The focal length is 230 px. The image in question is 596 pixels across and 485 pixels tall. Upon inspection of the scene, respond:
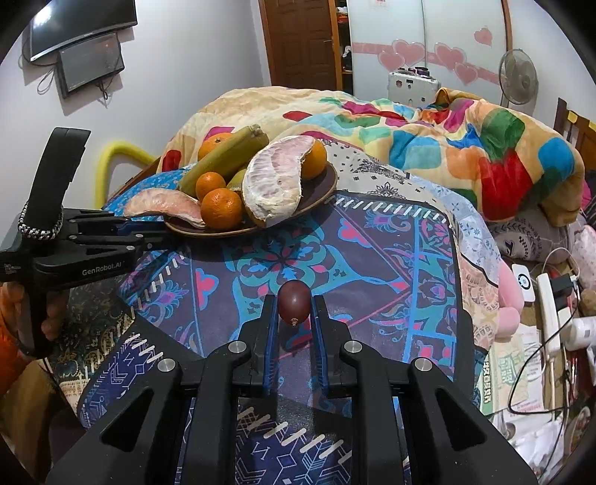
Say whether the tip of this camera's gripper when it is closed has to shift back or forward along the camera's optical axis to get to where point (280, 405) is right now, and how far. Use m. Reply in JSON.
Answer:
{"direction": "back", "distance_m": 0.027}

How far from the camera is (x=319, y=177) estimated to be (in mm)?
245

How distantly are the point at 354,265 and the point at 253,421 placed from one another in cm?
12.5

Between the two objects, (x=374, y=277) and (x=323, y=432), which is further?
(x=374, y=277)

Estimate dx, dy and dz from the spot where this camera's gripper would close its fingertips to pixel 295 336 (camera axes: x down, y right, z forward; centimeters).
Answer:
(1.7, 0.1, 0.4)

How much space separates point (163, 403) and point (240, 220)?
6.15 inches

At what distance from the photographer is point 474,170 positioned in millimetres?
341

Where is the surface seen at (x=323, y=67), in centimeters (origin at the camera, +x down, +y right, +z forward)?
(-194.4, 35.2, 192.4)

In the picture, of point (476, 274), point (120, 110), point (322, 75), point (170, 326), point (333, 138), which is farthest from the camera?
point (322, 75)

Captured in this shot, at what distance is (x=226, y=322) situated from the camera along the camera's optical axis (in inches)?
5.66

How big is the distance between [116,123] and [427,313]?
1.549 meters

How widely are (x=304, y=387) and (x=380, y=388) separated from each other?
0.226 feet

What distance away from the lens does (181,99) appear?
4.299 feet

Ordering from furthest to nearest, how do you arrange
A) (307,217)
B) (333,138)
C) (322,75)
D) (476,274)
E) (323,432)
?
1. (322,75)
2. (333,138)
3. (476,274)
4. (307,217)
5. (323,432)

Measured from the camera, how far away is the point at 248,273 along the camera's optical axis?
0.174 m

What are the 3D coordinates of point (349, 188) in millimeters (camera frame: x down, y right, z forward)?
(-64, 63, 239)

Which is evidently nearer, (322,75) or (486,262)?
(486,262)

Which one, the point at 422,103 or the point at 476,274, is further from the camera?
the point at 422,103

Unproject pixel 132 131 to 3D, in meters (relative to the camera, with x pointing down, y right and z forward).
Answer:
(-0.710, -0.973, 1.032)

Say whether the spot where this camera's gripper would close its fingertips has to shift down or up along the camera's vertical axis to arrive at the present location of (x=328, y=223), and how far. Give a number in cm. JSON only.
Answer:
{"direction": "up", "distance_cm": 5.8}

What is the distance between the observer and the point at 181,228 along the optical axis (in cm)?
19.6

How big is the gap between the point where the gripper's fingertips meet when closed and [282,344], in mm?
23

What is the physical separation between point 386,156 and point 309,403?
456mm

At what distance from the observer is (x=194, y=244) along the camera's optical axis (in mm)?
206

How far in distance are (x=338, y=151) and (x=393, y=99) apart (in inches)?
54.27

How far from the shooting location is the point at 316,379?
4.40 inches

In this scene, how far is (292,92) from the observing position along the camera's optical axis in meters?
0.804
